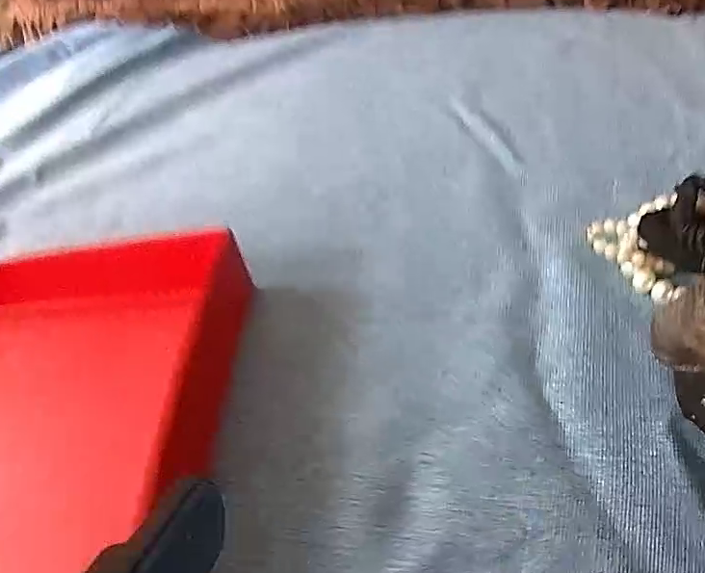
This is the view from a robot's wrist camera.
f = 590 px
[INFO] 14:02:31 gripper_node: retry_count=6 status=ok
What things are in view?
Red tray, blue cloth, pearly beads, dark gripper parts
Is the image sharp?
No, the image looks rather soft and blurry.
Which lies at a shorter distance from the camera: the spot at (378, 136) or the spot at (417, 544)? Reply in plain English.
Pretty sure it's the spot at (417, 544).
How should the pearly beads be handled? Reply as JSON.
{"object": "pearly beads", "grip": "gentle pinch", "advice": "lift slowly and avoid pulling or snagging the strand"}
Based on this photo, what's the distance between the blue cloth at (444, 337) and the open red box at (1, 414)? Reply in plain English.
About 21.0 centimeters, straight-line.
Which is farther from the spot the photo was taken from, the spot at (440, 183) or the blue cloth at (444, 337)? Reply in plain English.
I'd go with the spot at (440, 183).
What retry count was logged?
The logged retry count was 6.
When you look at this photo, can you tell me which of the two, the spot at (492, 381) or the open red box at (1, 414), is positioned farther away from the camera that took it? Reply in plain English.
The open red box at (1, 414) is more distant.
